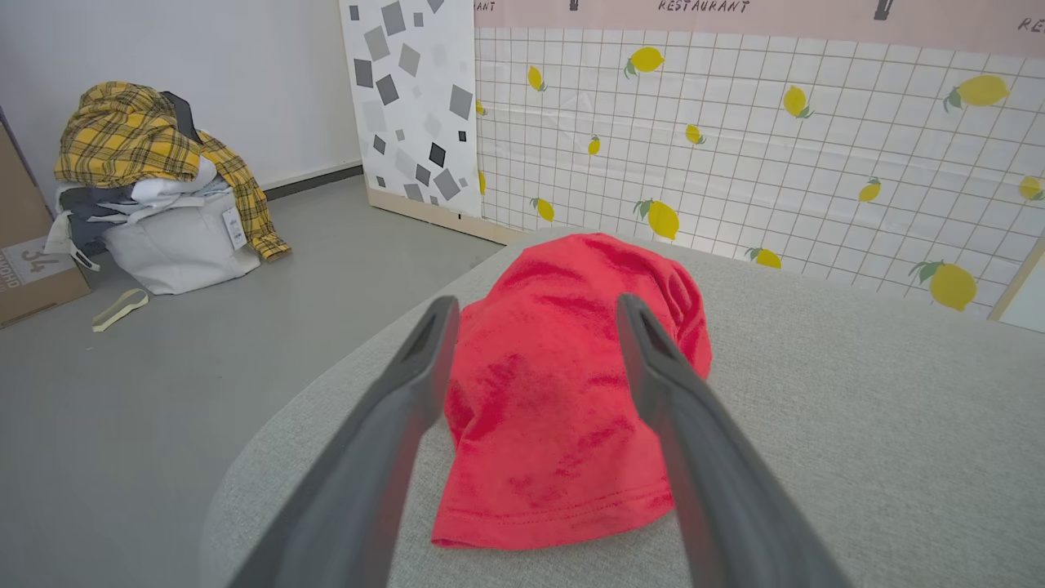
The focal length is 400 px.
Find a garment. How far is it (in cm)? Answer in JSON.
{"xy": [557, 483], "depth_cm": 21.8}
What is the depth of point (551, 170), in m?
1.139
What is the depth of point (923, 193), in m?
0.732
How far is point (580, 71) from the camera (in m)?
0.976
